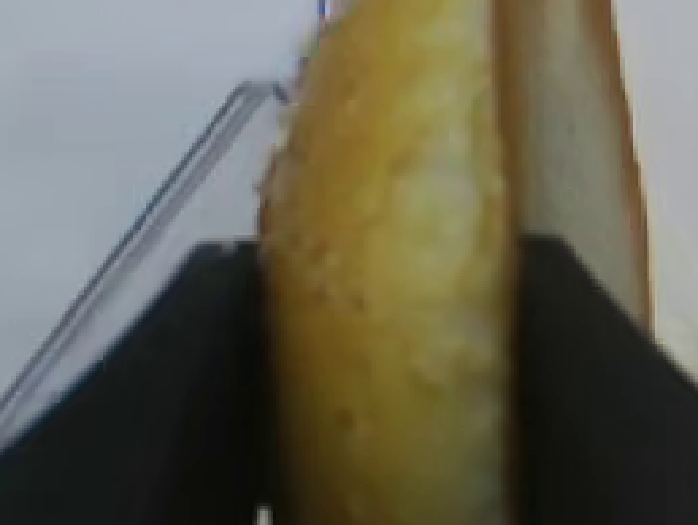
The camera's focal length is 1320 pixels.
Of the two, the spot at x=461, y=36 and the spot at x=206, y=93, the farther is the spot at x=206, y=93.
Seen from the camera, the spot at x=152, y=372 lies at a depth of 3.7 inches.
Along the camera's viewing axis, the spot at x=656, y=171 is 10.5 inches out.
